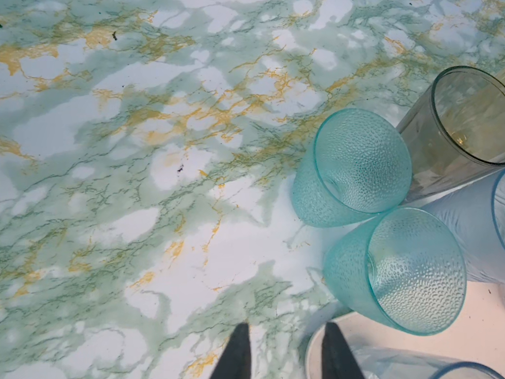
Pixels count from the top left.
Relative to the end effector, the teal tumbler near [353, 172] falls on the right.
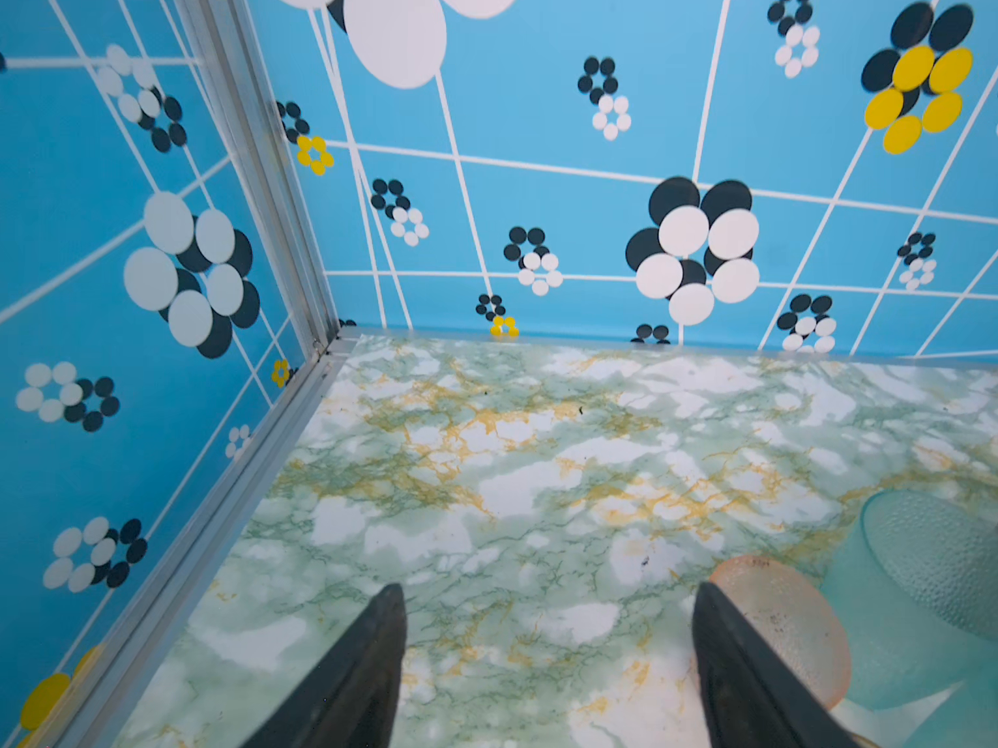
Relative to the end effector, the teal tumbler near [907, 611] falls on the right.
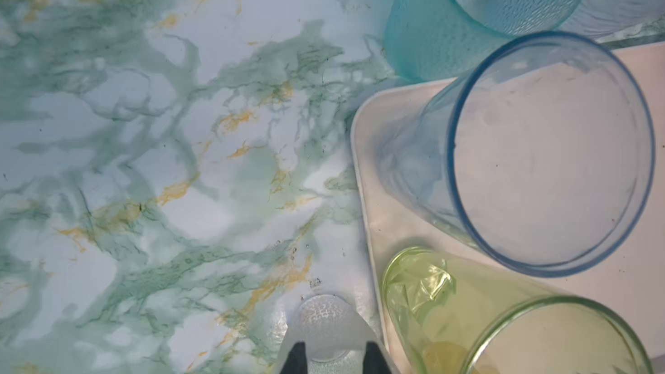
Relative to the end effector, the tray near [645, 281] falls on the right.
